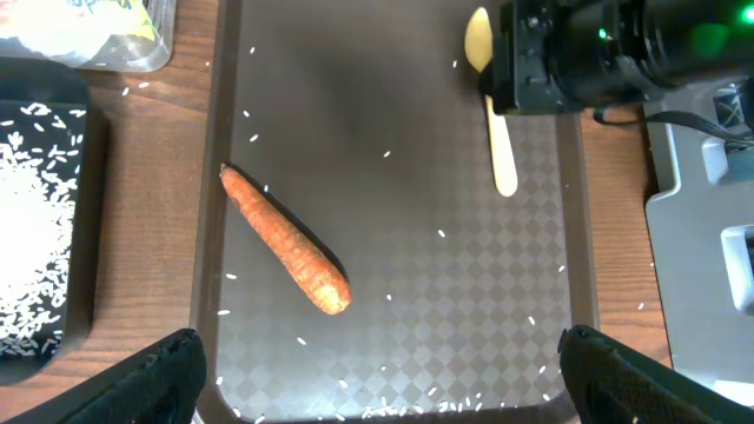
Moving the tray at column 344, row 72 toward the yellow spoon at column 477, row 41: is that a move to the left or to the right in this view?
right
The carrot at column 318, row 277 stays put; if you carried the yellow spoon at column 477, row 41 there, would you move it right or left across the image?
left
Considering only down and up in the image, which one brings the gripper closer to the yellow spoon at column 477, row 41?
up
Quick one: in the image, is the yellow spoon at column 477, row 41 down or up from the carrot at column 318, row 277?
up
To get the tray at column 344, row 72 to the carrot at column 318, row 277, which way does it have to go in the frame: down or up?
down
